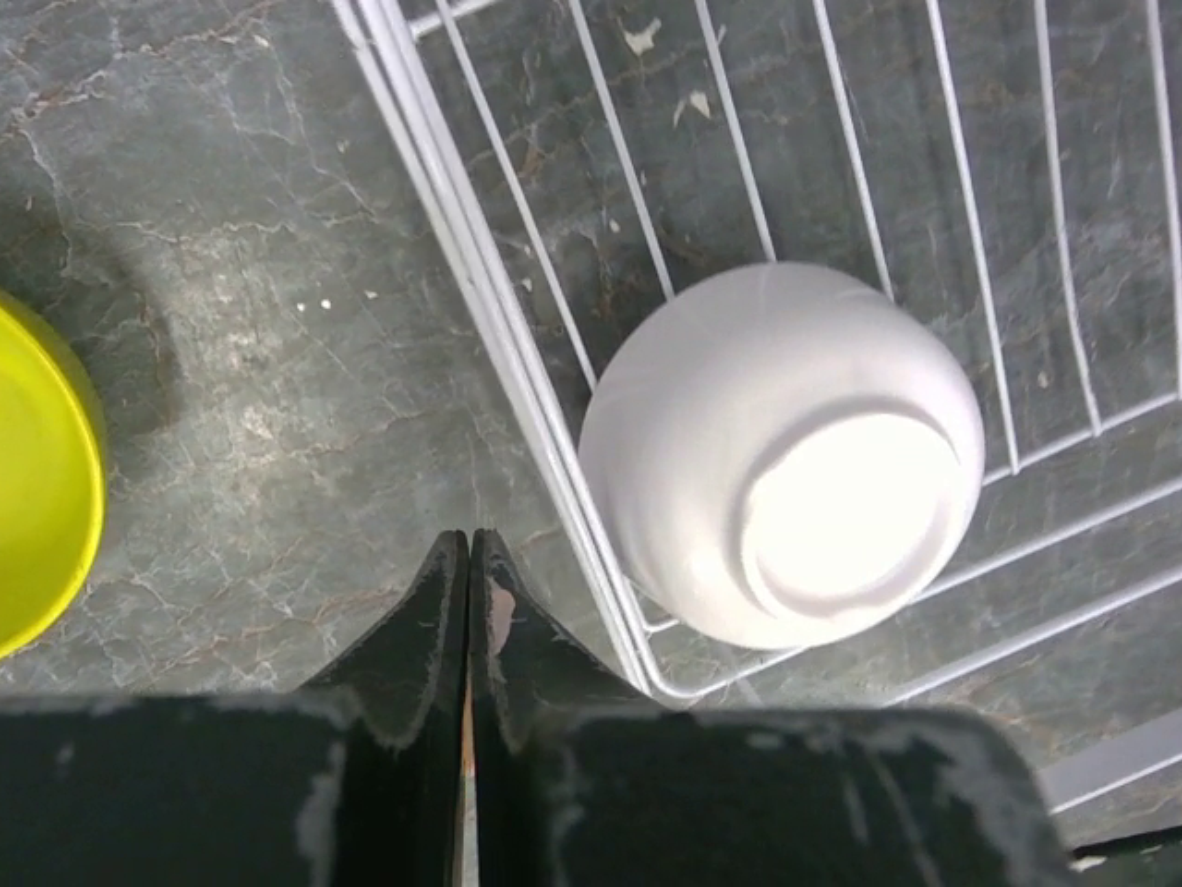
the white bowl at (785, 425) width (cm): 9.9
